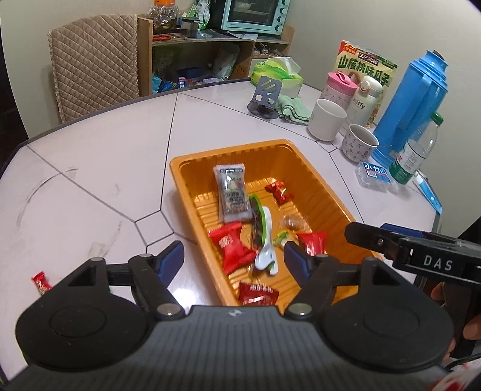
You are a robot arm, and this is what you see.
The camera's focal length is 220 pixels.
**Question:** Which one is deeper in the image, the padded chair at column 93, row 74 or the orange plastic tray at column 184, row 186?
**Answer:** the padded chair

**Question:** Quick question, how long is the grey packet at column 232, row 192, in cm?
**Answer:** approximately 8.6 cm

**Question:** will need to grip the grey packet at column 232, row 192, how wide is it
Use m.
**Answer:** approximately 0.040 m

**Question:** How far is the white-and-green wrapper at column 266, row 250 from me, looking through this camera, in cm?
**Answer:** approximately 28.4 cm

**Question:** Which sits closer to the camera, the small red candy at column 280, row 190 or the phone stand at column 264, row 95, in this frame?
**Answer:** the small red candy

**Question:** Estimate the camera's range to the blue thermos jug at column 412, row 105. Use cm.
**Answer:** approximately 36.7 cm

